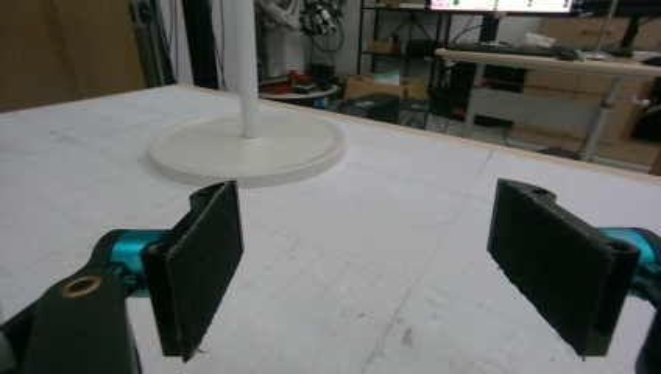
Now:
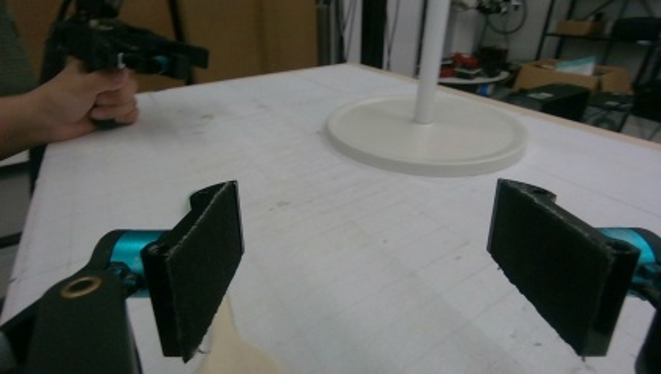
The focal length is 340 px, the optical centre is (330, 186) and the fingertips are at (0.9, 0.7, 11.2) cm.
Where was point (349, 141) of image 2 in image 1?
[175, 164]
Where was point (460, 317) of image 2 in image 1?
[296, 313]
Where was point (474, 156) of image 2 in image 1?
[301, 161]
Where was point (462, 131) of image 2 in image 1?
[289, 140]
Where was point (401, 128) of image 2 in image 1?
[231, 144]
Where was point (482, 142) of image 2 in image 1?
[307, 148]
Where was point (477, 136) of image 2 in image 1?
[303, 143]
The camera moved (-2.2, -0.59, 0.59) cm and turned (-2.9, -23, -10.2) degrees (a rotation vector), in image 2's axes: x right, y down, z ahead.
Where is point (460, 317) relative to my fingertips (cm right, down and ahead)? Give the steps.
Same point in image 1: (296, 313)
Lens distortion: small
Without the rotation = (296, 313) rotated by (2.9, 23, 10.2) degrees = (413, 301)
Shift in x = 413 - 460 = -47 px
Pixels from centre = 413 - 330 = 83 px
Depth = (focal length * move right - pixels from centre * move ahead) / shift = (340 * (-2.2) - 83 * 0.59) / (-47) = (-748 - 48.97) / (-47) = -796.97 / (-47) = 17.0 cm
Right of the camera = (x - centre x) * depth / focal length = (460 - 330) * 17.0 / 340 = 6.5 cm
Down from the camera = (y - centre y) * depth / focal length = (317 - 186) * 17.0 / 340 = 6.5 cm
From the fingertips = (right, down, depth) - fingertips = (6.5, 6.5, 17.0) - (0.9, 0.7, 11.2) = (5.6, 5.8, 5.8) cm
Between the fingers? no
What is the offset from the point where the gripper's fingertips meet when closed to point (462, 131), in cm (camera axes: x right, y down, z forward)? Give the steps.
Same point in image 1: (289, 140)
Lens distortion: small
Without the rotation = (289, 140) rotated by (2.9, 23, 10.2) degrees = (439, 126)
Shift in x = 439 - 462 = -23 px
Pixels from centre = 439 - 330 = 109 px
Depth = (focal length * move right - pixels from centre * move ahead) / shift = (340 * (-2.2) - 109 * 0.59) / (-23) = (-748 - 64.31) / (-23) = -812.31 / (-23) = 35.3 cm
Right of the camera = (x - centre x) * depth / focal length = (462 - 330) * 35.3 / 340 = 13.7 cm
Down from the camera = (y - centre y) * depth / focal length = (131 - 186) * 35.3 / 340 = -5.7 cm
From the fingertips = (right, down, depth) - fingertips = (13.7, -5.7, 35.3) - (0.9, 0.7, 11.2) = (12.8, -6.4, 24.1) cm
Between the fingers? no
